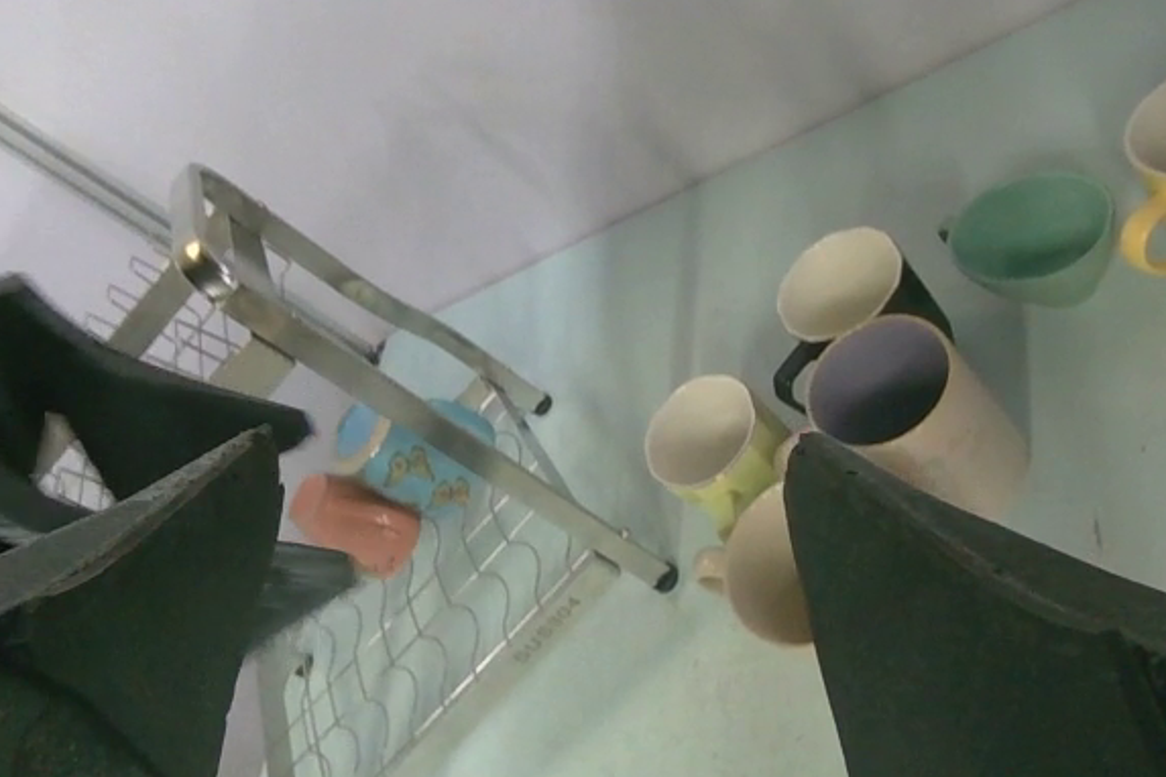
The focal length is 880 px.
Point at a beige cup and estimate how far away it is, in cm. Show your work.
Pixel: (902, 399)
Edge pixels: (828, 348), (1026, 469)
Apparent size = sqrt((1026 - 828)^2 + (469 - 348)^2) = 232 px
Physical size ≈ 13.4 cm
Depth = focal length * physical size / apparent size = 880 * 13.4 / 232 = 50.8 cm
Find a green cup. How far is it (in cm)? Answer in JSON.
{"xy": [1026, 236], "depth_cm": 57.1}
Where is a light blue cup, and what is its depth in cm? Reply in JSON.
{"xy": [385, 456], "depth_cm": 74.9}
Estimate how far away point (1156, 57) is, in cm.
60.9
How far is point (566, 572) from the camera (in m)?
0.711
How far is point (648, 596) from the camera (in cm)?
66.8
